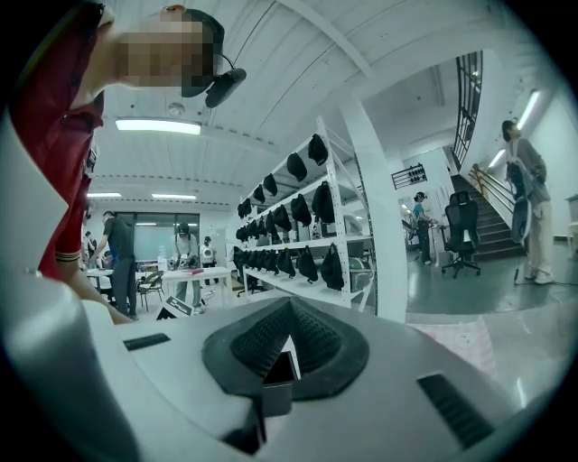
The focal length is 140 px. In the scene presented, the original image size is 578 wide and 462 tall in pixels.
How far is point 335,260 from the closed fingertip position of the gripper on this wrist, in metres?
0.725

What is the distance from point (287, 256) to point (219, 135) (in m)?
2.073

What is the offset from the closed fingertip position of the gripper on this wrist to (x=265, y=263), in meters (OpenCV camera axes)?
(-0.258, 0.300, 1.291)

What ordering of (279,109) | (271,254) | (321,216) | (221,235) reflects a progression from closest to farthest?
(321,216) → (271,254) → (279,109) → (221,235)

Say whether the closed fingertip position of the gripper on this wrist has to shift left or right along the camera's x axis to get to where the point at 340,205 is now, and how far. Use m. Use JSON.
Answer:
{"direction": "right", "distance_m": 0.322}

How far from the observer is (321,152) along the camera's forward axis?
86.1cm

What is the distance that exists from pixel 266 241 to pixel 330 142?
6.621ft

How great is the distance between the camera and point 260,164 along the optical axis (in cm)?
294.3

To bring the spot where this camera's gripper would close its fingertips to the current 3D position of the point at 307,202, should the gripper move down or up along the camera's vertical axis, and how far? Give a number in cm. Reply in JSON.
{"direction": "up", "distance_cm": 31.5}

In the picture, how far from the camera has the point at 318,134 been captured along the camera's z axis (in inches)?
35.95

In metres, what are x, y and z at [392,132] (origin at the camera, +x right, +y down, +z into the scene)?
(2.618, -2.526, 2.595)

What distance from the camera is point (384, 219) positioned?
1.009 metres

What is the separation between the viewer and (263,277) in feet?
5.388

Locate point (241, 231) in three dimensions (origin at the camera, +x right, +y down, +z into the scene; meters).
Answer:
(-0.804, 0.031, 2.137)

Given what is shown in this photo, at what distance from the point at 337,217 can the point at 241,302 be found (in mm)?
2334

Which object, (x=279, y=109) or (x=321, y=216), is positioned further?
(x=279, y=109)

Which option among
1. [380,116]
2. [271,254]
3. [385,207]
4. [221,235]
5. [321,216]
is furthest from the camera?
[221,235]

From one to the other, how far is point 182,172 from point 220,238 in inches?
98.26

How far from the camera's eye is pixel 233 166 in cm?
286.8

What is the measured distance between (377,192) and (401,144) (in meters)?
3.984

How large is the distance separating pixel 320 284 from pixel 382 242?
25.99 inches

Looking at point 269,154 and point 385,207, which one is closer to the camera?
point 385,207

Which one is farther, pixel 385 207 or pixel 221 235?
pixel 221 235

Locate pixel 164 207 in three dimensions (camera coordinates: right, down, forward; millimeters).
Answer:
(-4389, -751, 3712)

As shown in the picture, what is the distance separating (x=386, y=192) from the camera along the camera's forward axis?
100.4cm

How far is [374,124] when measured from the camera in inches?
91.26

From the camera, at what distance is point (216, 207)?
447.9 centimetres
